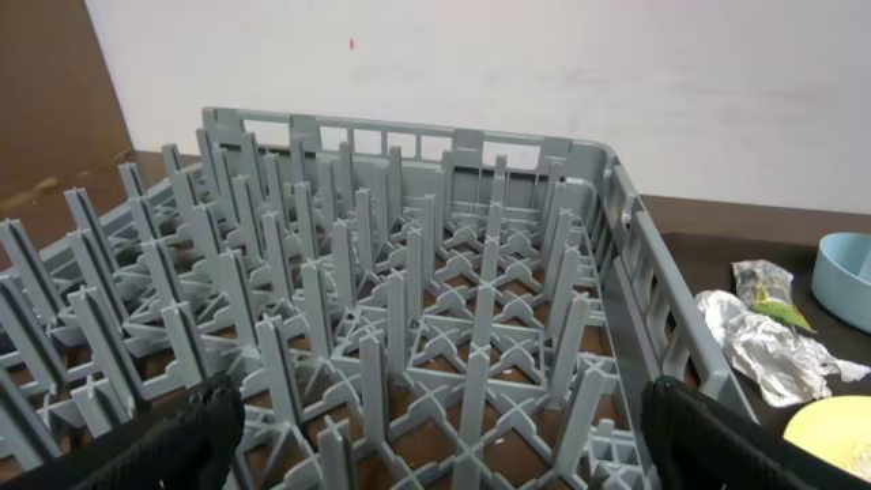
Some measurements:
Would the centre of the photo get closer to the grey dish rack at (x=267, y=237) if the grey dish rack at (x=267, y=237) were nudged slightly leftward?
no
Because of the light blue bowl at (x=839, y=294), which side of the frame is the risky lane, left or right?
right
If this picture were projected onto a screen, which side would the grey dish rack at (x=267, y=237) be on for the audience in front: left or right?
left
